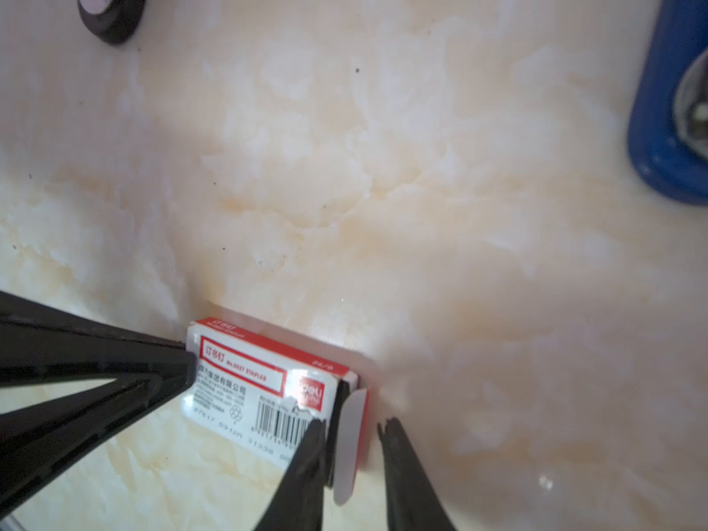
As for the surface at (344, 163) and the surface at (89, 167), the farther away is the surface at (89, 167).
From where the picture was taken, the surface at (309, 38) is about 4.5 inches away.
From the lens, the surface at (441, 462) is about 4.1 inches away.
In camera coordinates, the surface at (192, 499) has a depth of 5.6 inches.
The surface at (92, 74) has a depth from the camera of 6.1 inches.
